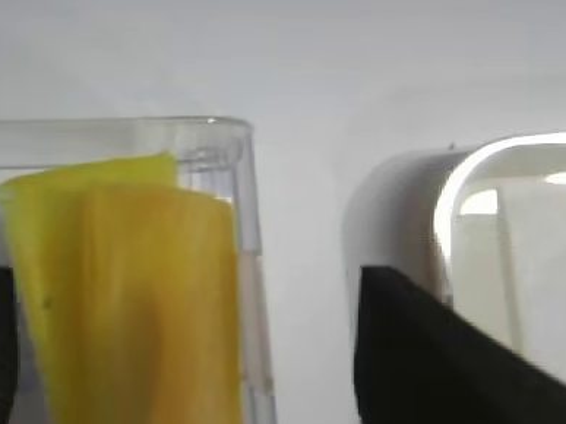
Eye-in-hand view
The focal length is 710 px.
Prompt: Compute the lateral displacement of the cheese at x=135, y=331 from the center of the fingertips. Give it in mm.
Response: 12 millimeters left

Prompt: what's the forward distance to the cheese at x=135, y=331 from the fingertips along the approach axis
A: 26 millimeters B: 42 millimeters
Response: A

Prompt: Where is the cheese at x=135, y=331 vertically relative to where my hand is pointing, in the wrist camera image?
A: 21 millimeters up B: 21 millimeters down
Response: B

